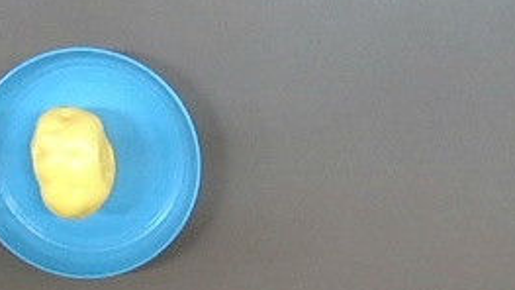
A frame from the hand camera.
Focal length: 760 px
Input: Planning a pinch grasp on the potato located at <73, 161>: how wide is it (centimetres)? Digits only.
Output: 6.7
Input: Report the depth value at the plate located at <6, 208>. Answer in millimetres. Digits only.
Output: 657
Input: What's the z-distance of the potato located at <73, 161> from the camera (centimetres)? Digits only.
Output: 60.6
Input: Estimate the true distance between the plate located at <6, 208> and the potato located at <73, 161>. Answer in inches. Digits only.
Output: 3.9
